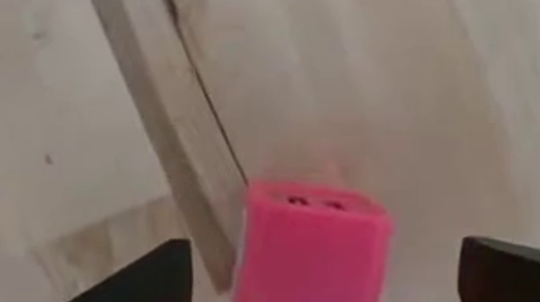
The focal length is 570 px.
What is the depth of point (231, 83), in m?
0.150
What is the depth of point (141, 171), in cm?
15.0
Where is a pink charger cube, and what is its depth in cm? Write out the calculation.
Position in the image: (310, 280)
Edge pixels: (238, 271), (380, 294)
Size in the image = √((380 - 238)² + (294 - 271)²) = 144 px
Real size ≈ 3.1 cm
Distance from the camera = focal length × real size / size in the image = 570 × 3.1 / 144 = 12.3 cm
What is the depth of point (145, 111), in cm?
14.9
